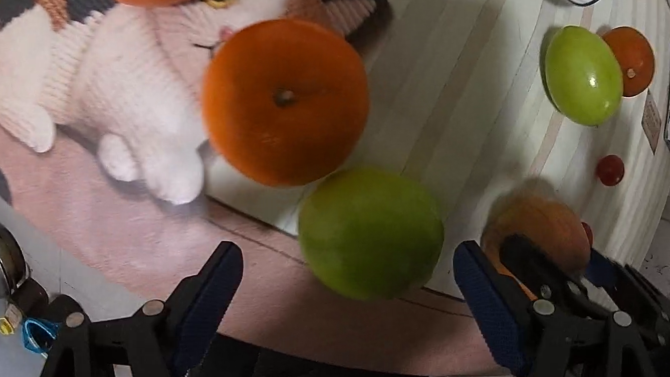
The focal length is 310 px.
- Would the camera flash's light be weaker by the time it reached the printed calico cat than at the small red fruit located at x=611, y=166?
= no
- In a left-right mirrored copy of the photo, which side of the printed calico cat is the green apple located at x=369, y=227 on, right or left?
= left
- If the printed calico cat were pushed to the left in the image, would it end up nearer the photo's centre?
= no
- Suppose the camera faces due south. Is the small red fruit located at x=611, y=166 on the west or east side of the green apple?
= west
- Were both items moved onto the same ray from the camera without changing their distances, which would be the occluded one, the printed calico cat or the small red fruit located at x=611, y=166?
= the small red fruit
- To set a cup down as far from the small red fruit located at x=611, y=166 as possible, which side of the image should it go on, left or right?
= left
